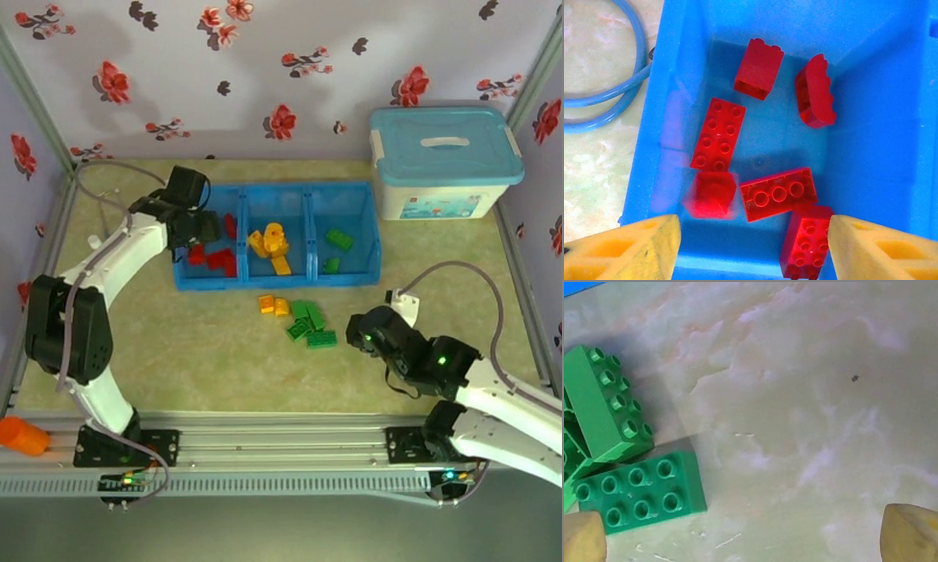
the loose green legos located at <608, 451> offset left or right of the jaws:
left by 6.5cm
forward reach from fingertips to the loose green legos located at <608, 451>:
10.2cm
